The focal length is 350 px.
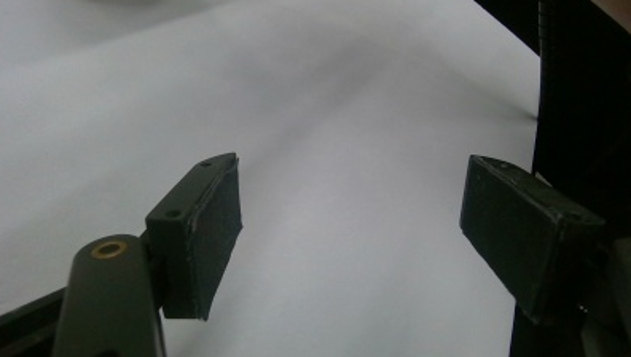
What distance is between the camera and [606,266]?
0.07m

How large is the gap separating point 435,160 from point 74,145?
0.23 meters

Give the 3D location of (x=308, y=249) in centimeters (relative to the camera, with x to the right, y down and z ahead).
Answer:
(-0.3, 3.6, 17.4)

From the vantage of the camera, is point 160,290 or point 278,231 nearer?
point 160,290

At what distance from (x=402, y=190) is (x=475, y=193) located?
0.411ft

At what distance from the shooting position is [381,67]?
29.4 centimetres

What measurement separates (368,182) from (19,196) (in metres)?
0.17

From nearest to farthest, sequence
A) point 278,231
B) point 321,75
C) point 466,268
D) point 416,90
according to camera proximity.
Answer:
1. point 278,231
2. point 466,268
3. point 321,75
4. point 416,90

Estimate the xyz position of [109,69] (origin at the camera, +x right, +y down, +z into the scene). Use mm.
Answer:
(-105, -56, 175)

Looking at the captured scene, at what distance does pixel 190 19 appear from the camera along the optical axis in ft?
0.72

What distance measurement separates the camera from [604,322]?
66 mm

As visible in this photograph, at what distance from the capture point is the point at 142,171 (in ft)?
0.51

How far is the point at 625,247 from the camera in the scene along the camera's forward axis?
6.7cm

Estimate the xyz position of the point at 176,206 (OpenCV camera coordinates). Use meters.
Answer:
(-0.029, 0.006, 0.073)

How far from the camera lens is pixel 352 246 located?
18.8 centimetres

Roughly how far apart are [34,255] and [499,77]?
1.446 feet

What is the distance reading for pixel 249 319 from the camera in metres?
0.14

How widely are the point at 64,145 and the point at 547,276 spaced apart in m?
0.18

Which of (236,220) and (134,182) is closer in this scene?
(236,220)

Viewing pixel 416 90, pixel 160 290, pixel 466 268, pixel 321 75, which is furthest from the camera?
pixel 416 90

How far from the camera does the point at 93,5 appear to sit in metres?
0.19

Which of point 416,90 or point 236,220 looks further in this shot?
point 416,90
